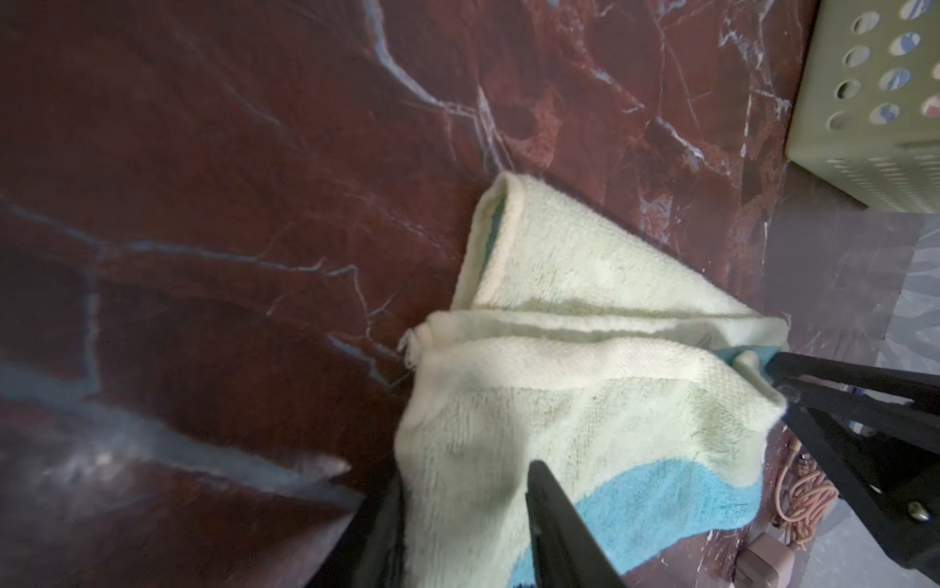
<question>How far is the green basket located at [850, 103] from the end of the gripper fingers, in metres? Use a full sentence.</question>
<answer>Distance from the claw tips to the green basket located at [850, 103] is estimated at 0.261 metres.</answer>
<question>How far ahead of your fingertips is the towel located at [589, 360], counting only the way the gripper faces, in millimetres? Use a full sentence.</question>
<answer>The forward offset of the towel located at [589, 360] from the gripper's fingertips along the approach axis is 24 millimetres.</answer>
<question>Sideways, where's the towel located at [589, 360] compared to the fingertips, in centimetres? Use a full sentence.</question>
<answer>Seen from the wrist camera, the towel located at [589, 360] is offset from the fingertips by 4.0 centimetres to the right.</answer>
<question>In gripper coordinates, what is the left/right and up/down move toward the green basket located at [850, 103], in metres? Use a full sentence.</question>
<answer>The gripper should go 0.204 metres to the right and 0.093 metres up.</answer>
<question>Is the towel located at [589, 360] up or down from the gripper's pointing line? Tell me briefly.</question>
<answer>Move the gripper up.</answer>
